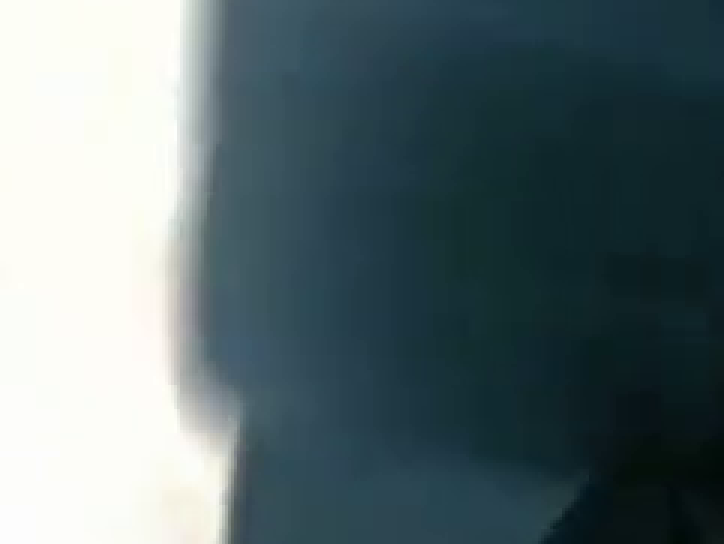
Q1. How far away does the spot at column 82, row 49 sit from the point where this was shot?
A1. Somewhere near 5.5 inches.

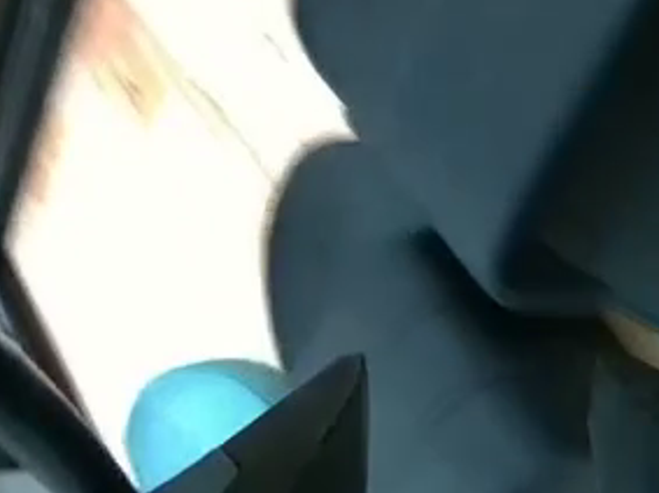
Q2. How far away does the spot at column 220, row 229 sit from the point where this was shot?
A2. Somewhere near 15.1 inches.

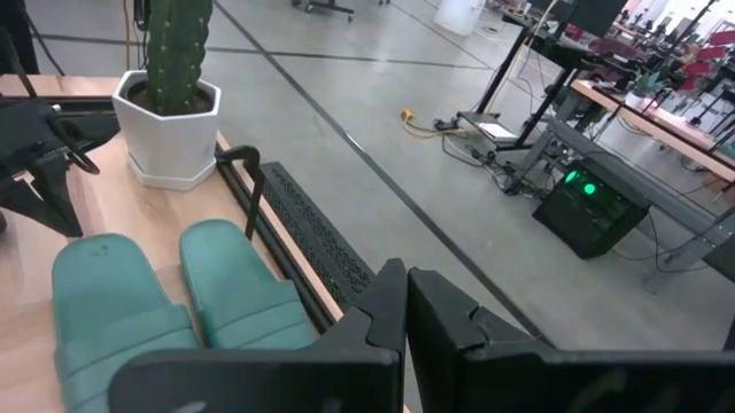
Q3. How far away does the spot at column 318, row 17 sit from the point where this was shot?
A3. Somewhere near 177.5 inches.

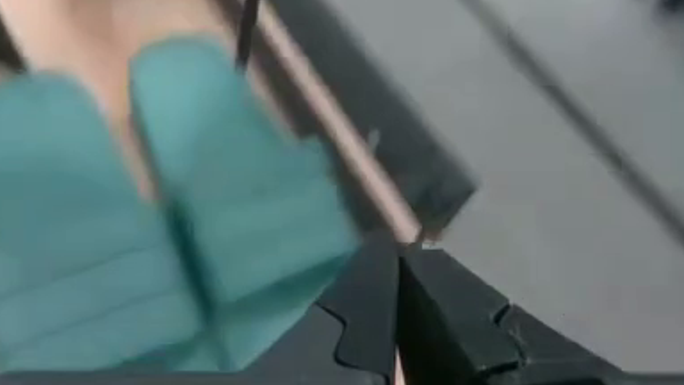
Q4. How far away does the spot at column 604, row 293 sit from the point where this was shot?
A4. Somewhere near 61.2 inches.

